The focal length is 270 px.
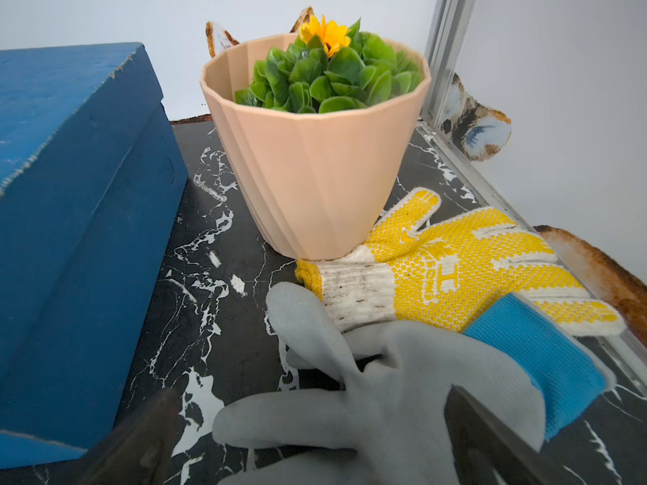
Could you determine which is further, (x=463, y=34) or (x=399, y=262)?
(x=463, y=34)

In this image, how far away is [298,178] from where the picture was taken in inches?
5.80

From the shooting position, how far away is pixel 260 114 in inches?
4.84

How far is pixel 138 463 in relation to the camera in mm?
66

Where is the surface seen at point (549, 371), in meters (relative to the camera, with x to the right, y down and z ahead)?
(0.127, 0.068, 0.158)

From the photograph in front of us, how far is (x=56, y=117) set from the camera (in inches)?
5.28

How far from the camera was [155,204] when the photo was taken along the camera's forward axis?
22.0 centimetres

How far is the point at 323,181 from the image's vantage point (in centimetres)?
15.0

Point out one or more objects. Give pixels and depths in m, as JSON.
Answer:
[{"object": "yellow dotted glove", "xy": [460, 273], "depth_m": 0.202}, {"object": "blue shoebox", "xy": [40, 209], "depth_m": 0.113}, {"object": "peach flower pot", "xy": [314, 147], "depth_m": 0.132}, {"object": "grey glove", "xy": [397, 399], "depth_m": 0.135}]

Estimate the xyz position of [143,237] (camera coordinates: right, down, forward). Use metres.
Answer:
(-0.136, -0.004, 0.199)

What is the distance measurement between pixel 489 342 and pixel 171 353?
0.203 meters

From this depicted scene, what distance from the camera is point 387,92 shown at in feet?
0.521

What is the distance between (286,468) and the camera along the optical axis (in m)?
0.122

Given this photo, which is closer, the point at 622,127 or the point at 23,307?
the point at 23,307

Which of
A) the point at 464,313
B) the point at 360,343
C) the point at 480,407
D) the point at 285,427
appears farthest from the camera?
the point at 464,313

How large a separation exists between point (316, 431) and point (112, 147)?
19.4 centimetres

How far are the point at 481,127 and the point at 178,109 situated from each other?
1.396ft

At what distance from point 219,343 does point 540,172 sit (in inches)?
13.76
